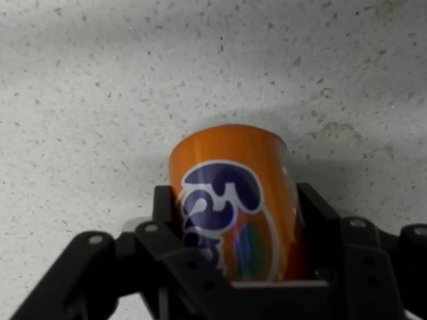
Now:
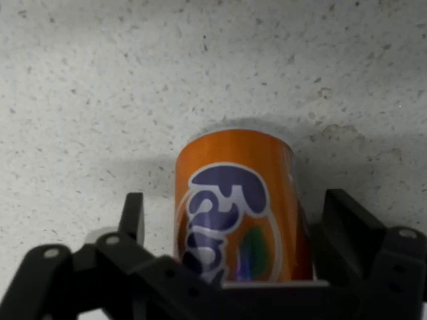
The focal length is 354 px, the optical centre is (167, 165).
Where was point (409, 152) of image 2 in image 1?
[400, 151]
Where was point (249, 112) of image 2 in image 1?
[257, 109]
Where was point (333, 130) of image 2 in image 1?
[332, 127]
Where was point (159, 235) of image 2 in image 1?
hidden
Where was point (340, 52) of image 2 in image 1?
[341, 56]
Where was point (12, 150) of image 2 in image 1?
[32, 140]
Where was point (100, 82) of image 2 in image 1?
[122, 77]
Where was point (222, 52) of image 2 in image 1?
[236, 52]
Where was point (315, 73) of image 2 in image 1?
[318, 74]
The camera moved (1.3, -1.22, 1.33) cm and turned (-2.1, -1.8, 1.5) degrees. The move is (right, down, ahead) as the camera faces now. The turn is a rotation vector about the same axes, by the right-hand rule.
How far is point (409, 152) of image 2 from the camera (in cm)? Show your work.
Match in image 1: (400, 151)
Lens distortion: small
Corrected for the turn = (400, 151) rotated by (2.1, 1.8, -1.5) degrees = (416, 131)
Shift in y = 131 - 152 = -21 px
Pixels from centre = 131 - 165 = -34 px
Depth = (focal length × move down - pixels from centre × move ahead) / shift = (354 × (-1.22) - (-34) × 1.33) / (-21) = (-431.88 - (-45.22)) / (-21) = -386.66 / (-21) = 18.4 cm
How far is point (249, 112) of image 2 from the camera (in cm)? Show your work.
Match in image 1: (257, 109)
Lens distortion: small
Corrected for the turn = (257, 109) rotated by (2.1, 1.8, -1.5) degrees = (268, 93)
Shift in x = 268 - 249 = 19 px
Pixels from centre = 268 - 167 = 101 px
Depth = (focal length × move right - pixels from centre × move ahead) / shift = (354 × 1.3 - 101 × 1.33) / 19 = (460.2 - 134.33) / 19 = 325.87 / 19 = 17.2 cm
